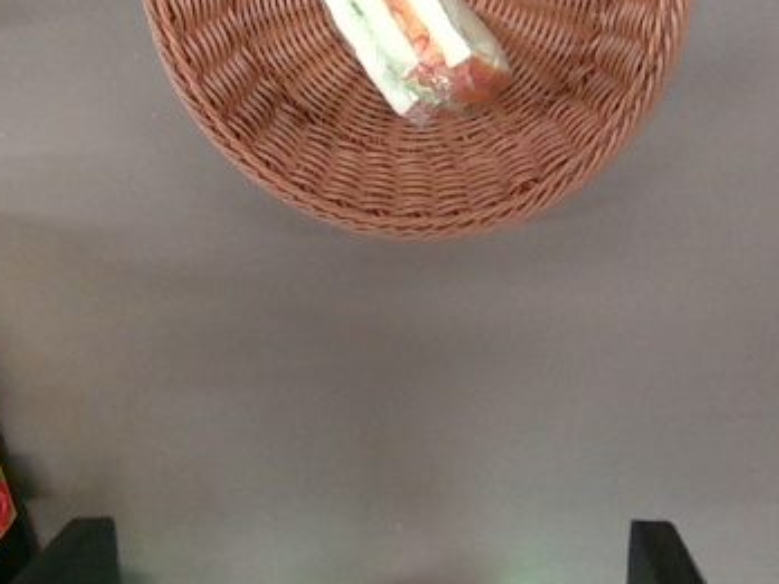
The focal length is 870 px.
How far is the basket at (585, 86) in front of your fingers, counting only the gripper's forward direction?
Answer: About 36.1 cm.
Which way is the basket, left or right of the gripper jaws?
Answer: Right.
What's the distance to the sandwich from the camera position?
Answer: About 42.1 cm.
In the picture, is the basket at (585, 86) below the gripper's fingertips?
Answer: No.
